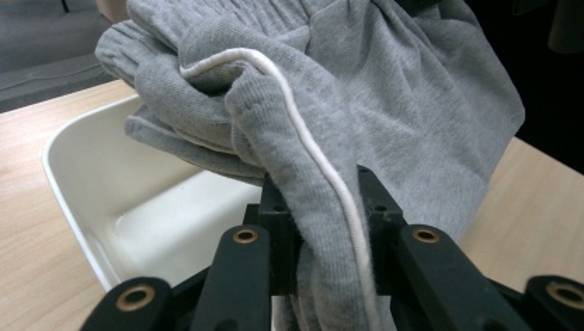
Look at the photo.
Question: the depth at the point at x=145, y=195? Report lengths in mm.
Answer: 267

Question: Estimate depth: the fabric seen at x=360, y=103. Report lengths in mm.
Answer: 146

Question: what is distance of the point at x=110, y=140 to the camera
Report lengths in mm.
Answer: 221

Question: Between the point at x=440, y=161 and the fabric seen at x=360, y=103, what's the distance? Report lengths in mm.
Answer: 46

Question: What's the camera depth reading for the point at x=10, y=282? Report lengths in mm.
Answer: 210

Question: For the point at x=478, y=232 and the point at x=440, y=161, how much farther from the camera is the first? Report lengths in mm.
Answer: 162

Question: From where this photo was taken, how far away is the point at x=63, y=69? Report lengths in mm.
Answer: 1454

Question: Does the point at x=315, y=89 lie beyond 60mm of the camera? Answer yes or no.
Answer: yes

